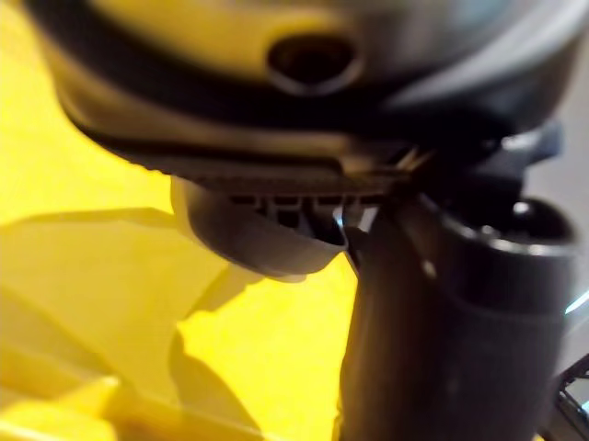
Question: From the camera's point of view, is the surface at (12, 313) more than 24 centimeters away? True or false?
Answer: false

Question: Compute the depth of the surface at (206, 215) in camera coordinates. Roughly is fine.
Answer: Looks like 13 centimeters.

Question: How far is the surface at (149, 423) located from the surface at (165, 335)? Roughly is fine.
Answer: Roughly 5 centimeters.

